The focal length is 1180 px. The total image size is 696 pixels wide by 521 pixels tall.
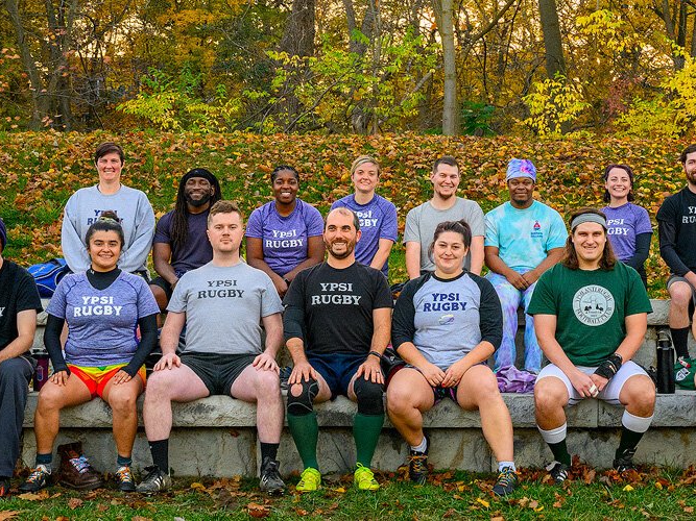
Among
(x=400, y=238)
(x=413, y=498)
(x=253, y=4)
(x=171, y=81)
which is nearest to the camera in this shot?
(x=413, y=498)

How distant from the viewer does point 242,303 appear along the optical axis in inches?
246

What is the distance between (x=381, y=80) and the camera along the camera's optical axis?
70.4ft

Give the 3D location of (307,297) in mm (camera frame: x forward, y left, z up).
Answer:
(6246, 209, -195)

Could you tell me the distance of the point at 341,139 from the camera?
50.0ft

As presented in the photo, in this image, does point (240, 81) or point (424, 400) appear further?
point (240, 81)

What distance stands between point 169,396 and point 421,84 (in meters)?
17.2

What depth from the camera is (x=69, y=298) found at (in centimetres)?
621

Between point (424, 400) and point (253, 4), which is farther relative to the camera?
point (253, 4)

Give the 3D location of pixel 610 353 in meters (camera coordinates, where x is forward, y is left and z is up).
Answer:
(6.05, -1.37, -0.49)

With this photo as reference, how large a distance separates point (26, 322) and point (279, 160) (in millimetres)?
7917

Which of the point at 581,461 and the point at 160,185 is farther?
the point at 160,185

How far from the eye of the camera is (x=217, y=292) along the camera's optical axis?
6.28 meters

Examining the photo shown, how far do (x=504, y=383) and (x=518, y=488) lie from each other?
0.71 meters

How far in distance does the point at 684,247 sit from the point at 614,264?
135 cm

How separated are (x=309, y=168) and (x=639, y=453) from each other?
7.99 m

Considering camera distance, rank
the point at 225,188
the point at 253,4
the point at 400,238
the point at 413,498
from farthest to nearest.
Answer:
the point at 253,4 → the point at 225,188 → the point at 400,238 → the point at 413,498

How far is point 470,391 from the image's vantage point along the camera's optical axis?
589 centimetres

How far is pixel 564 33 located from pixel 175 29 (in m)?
9.20

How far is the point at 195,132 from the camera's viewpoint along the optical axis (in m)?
17.4

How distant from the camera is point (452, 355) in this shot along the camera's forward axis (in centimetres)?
609

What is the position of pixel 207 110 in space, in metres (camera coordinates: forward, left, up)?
(21.25, 2.47, 2.65)

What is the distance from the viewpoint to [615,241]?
23.5 ft
